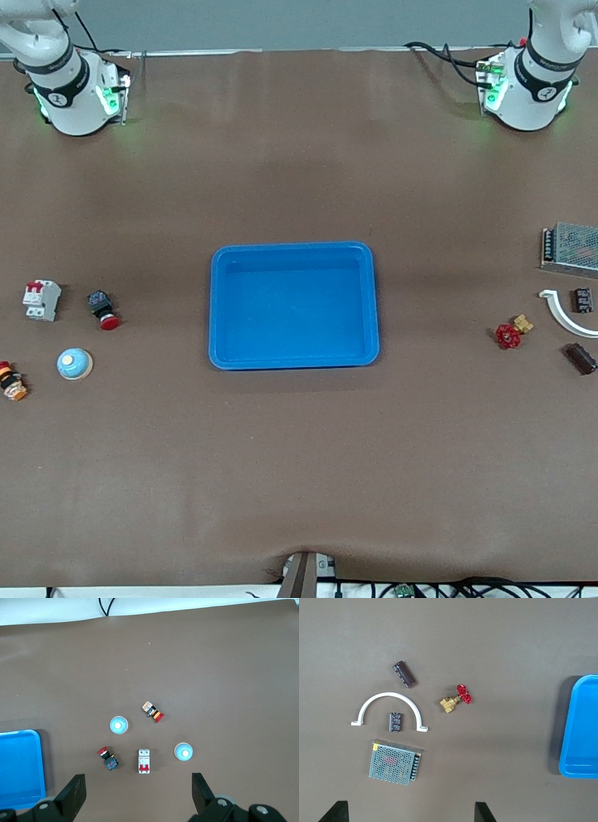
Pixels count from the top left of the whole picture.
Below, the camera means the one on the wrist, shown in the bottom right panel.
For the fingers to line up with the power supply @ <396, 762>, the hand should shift 2.6in to the left.
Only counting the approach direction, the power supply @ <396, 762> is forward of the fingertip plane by 15.6in.
